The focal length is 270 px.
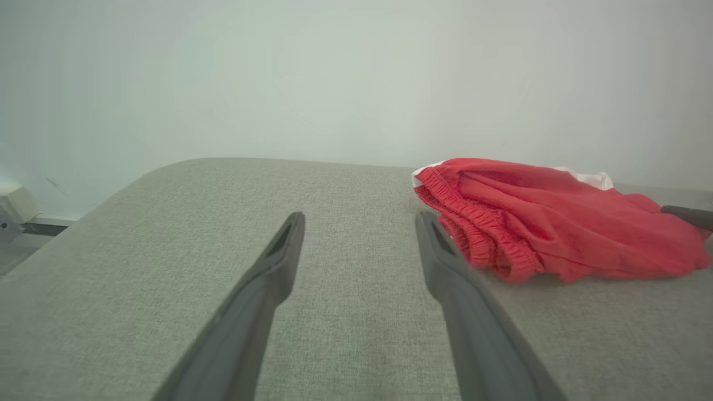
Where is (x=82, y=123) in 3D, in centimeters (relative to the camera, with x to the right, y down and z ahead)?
(-58.3, -18.7, 54.0)

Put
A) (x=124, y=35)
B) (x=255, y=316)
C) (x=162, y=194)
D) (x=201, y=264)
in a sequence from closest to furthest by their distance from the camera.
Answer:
(x=255, y=316)
(x=201, y=264)
(x=162, y=194)
(x=124, y=35)

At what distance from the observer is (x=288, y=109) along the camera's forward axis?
0.525 meters

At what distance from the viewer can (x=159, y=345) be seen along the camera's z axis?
0.541 feet

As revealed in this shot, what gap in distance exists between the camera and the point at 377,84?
1.633ft

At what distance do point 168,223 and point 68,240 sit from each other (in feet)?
0.314

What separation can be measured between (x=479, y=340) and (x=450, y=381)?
0.377 feet

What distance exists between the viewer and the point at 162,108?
1.725ft

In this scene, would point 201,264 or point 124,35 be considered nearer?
point 201,264

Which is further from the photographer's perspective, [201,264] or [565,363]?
[201,264]

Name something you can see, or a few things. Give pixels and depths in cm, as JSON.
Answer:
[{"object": "elastic waistband", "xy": [473, 233], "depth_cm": 21.0}]

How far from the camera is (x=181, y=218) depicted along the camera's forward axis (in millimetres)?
272

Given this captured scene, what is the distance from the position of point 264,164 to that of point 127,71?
1.241 ft

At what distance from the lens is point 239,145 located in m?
0.563

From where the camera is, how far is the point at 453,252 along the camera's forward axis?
3.35 inches

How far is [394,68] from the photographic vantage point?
0.483 m

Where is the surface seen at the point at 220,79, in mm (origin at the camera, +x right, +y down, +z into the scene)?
(-256, -248, 498)

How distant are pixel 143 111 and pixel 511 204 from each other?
66.8 cm
